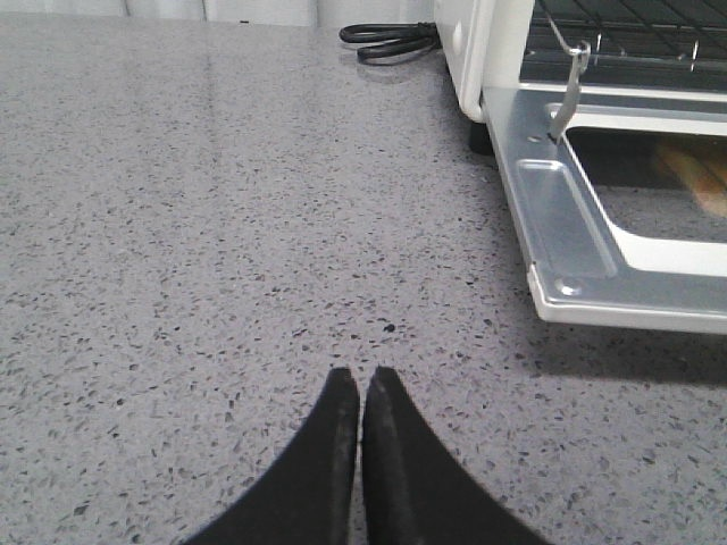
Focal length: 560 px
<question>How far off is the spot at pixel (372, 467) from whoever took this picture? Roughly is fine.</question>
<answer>It's roughly 9 cm from the lens.</answer>
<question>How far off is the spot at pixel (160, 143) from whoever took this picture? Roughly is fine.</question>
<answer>It's roughly 33 cm from the lens.</answer>
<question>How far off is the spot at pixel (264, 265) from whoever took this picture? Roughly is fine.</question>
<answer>It's roughly 23 cm from the lens.</answer>
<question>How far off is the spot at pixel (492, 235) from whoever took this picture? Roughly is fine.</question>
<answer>It's roughly 26 cm from the lens.</answer>
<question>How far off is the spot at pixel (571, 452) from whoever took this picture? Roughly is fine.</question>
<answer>It's roughly 16 cm from the lens.</answer>
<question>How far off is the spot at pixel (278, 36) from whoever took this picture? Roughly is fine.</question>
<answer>It's roughly 52 cm from the lens.</answer>
